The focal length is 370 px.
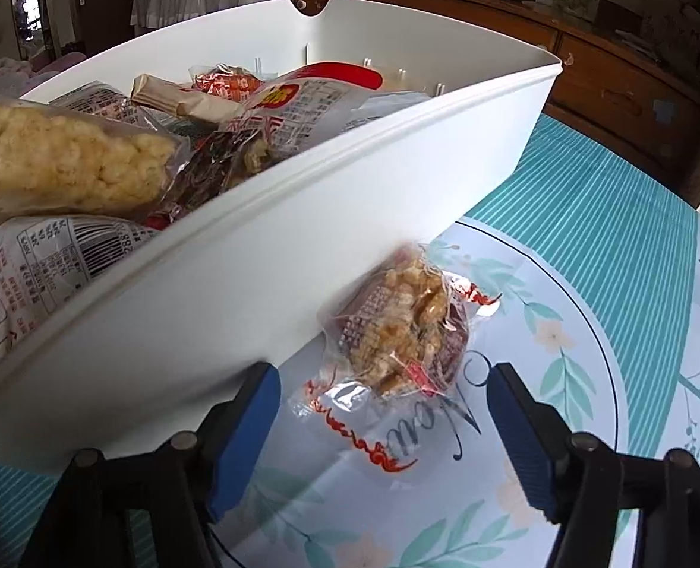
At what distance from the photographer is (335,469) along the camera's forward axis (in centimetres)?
11.5

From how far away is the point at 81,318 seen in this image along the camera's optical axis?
52 mm

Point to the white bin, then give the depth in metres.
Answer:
(240, 279), 0.082 metres

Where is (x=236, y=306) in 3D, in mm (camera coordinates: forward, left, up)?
(88, 28, -6)

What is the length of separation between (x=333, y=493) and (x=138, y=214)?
0.12m

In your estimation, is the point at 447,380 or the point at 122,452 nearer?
the point at 122,452

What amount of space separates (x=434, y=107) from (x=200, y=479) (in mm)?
114

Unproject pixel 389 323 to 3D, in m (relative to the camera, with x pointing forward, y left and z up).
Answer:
(0.118, -0.013, -0.013)

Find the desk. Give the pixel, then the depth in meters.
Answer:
(650,243), 0.188 meters

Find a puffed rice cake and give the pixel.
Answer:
(62,160)

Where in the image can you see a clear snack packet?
[400, 332]

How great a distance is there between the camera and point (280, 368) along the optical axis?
138mm

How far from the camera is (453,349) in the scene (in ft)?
0.40

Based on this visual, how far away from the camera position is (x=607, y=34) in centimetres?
53.3

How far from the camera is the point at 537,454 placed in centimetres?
7.0

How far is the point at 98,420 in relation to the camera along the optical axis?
6.9cm

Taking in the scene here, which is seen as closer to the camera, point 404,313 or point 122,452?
point 122,452

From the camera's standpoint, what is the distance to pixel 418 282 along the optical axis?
0.13 metres

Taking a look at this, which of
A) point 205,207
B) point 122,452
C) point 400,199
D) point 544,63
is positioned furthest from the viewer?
point 544,63

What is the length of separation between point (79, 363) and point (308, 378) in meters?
0.09

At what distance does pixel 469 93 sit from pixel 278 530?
15.9 cm
